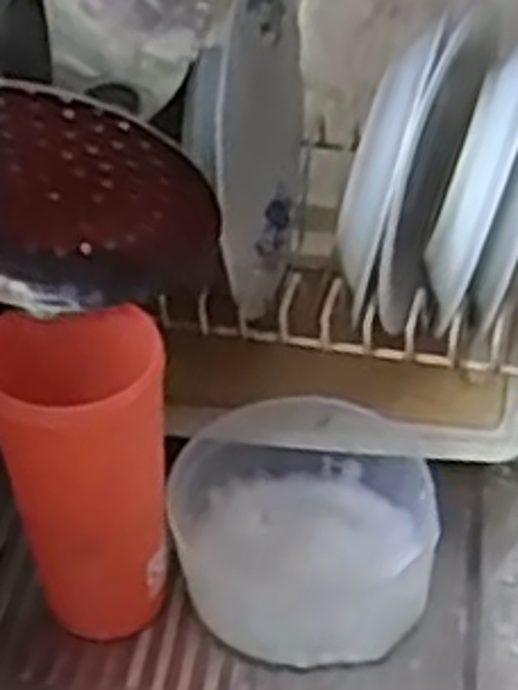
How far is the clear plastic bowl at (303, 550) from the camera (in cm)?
72.3
